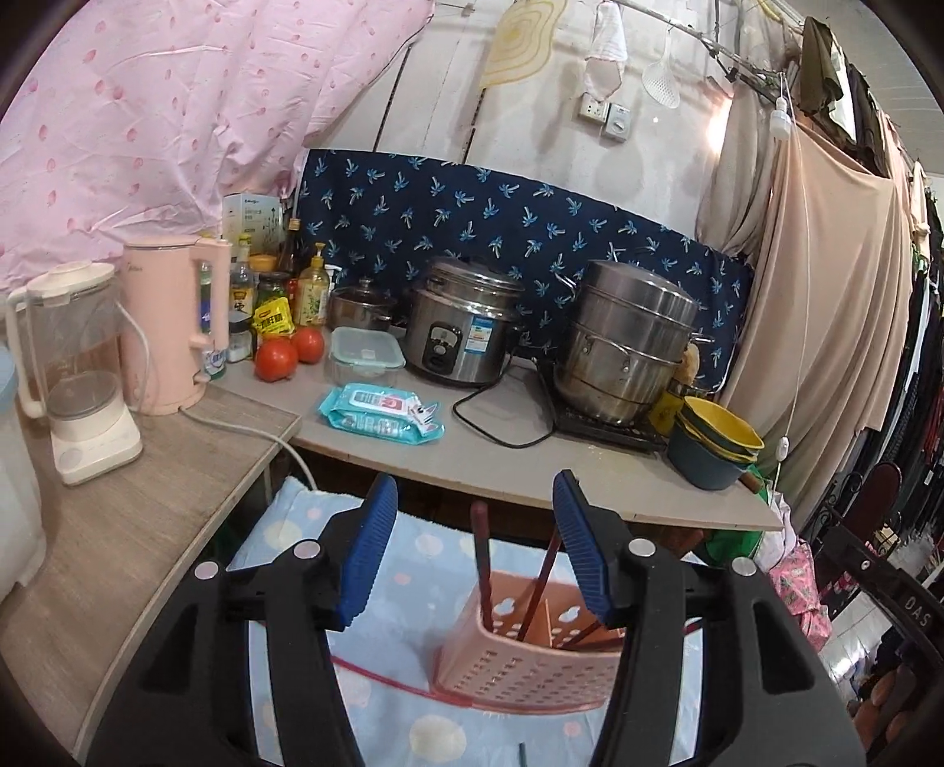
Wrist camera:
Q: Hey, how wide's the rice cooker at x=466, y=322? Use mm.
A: approx. 220 mm
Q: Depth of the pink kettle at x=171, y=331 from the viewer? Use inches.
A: approx. 14.1 in
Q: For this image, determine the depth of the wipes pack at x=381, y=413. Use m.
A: approx. 0.553 m
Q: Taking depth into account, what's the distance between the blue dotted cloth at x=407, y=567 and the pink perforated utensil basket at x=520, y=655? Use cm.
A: approx. 21.0 cm
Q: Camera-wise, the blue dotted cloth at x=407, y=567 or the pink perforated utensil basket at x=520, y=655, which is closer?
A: the pink perforated utensil basket
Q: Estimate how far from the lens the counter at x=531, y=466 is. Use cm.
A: approx. 60.4 cm
